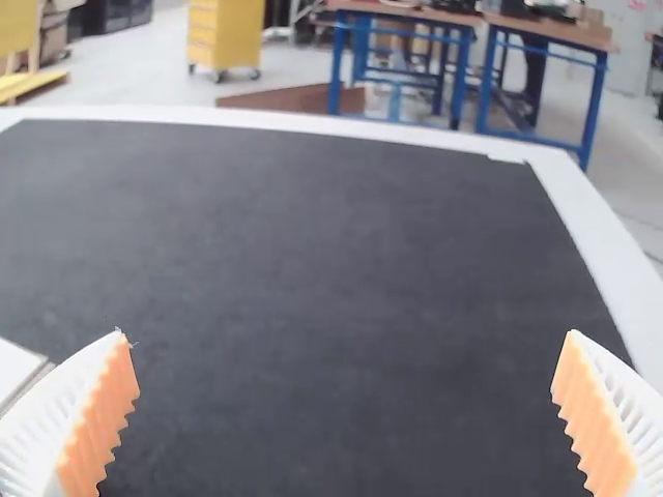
Tell me if the spot at pixel (390, 155) is farther away than the spot at pixel (411, 339).
A: No B: Yes
=> B: Yes
Tell me: the spot at pixel (272, 450) or the spot at pixel (551, 115), which is nearer the camera?
A: the spot at pixel (551, 115) B: the spot at pixel (272, 450)
=> B: the spot at pixel (272, 450)
the depth at the spot at pixel (379, 415)?
A: 9.0 cm B: 23.7 cm C: 38.5 cm D: 14.6 cm
=> C: 38.5 cm
Answer this for the image: the spot at pixel (62, 192) closer to the camera than the spot at pixel (284, 422)?
A: Yes B: No
=> B: No
If you stretched a string from the spot at pixel (62, 192) straight to the spot at pixel (390, 155), how long would it be?
A: 27.0 cm B: 50.8 cm C: 179.9 cm D: 95.6 cm
=> B: 50.8 cm
Length of the straight line joining the spot at pixel (272, 450) and the spot at pixel (284, 422)?
A: 4.1 cm B: 2.8 cm
=> B: 2.8 cm
